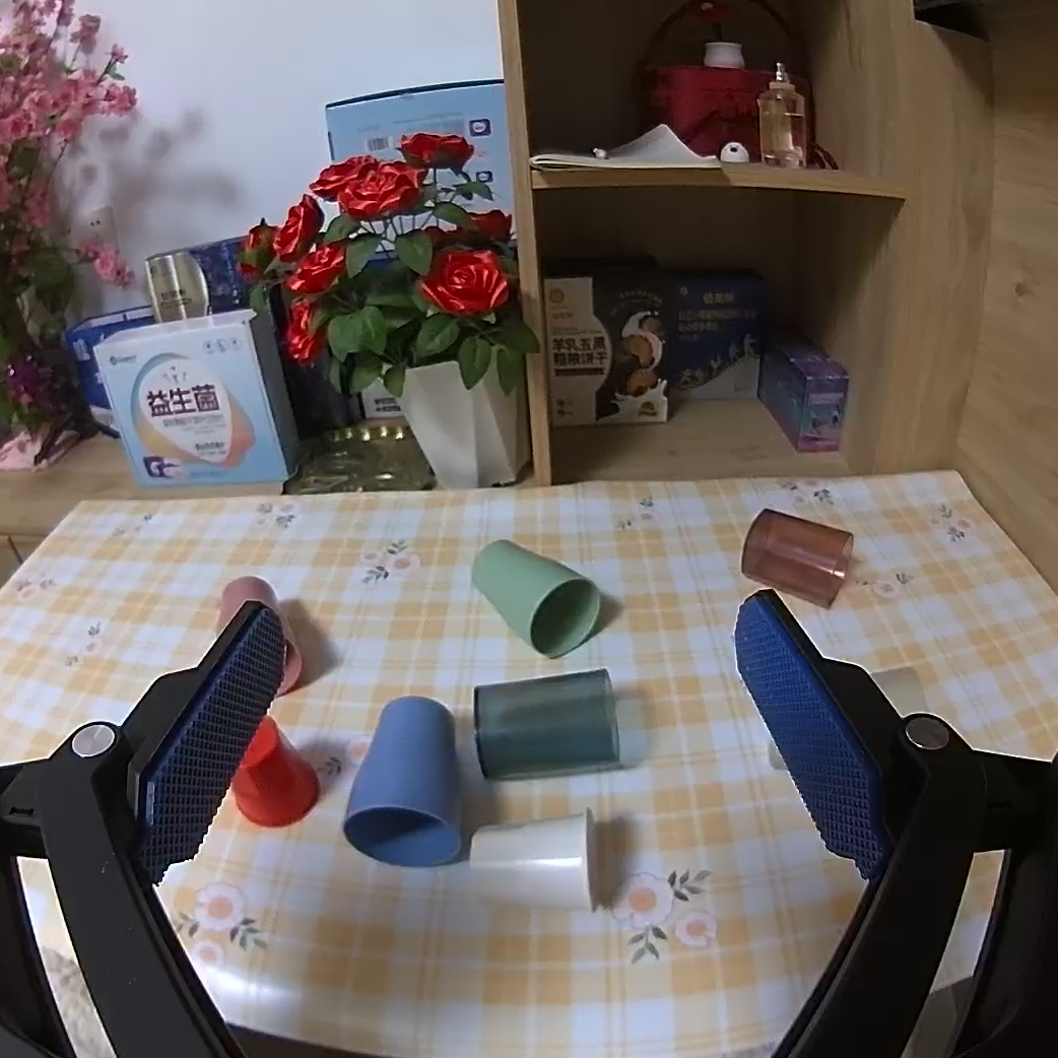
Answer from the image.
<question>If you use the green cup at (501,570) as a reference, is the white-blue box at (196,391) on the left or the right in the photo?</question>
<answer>Left.</answer>
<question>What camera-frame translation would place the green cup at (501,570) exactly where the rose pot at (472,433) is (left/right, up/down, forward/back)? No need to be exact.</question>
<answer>0.03 metres left, 0.12 metres up, 0.20 metres forward.</answer>
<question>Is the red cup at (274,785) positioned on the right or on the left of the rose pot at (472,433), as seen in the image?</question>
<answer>Left.</answer>
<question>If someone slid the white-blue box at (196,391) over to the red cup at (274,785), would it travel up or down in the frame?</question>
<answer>Down.</answer>
